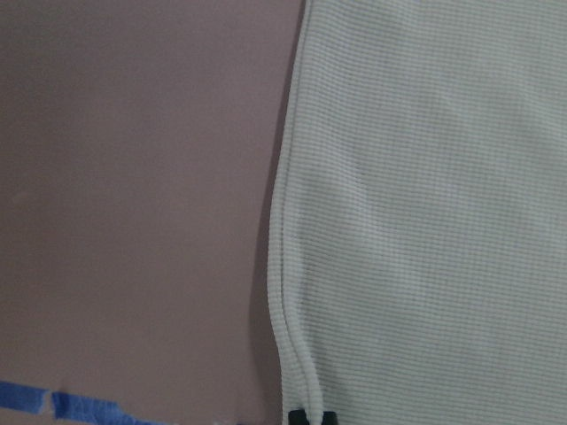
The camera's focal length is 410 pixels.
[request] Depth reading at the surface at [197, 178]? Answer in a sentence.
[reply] The range from the camera to the surface at [197, 178] is 16.6 centimetres.
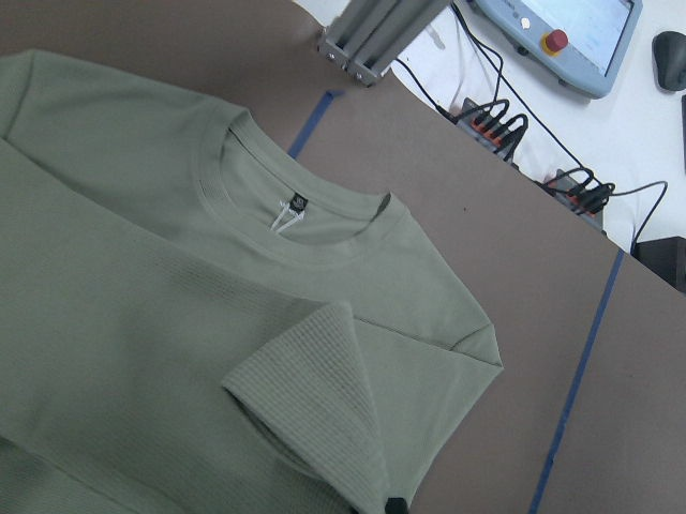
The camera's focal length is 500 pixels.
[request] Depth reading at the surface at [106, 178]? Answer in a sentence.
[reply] The range from the camera to the surface at [106, 178] is 37.4 centimetres.
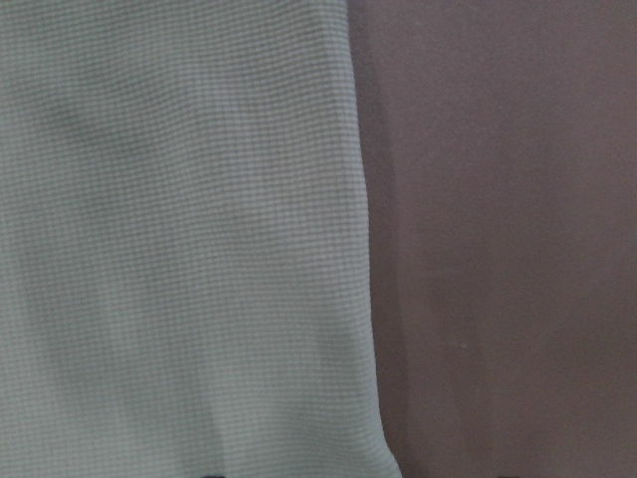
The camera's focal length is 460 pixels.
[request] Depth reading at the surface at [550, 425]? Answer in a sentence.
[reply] The range from the camera to the surface at [550, 425] is 14.6 centimetres.
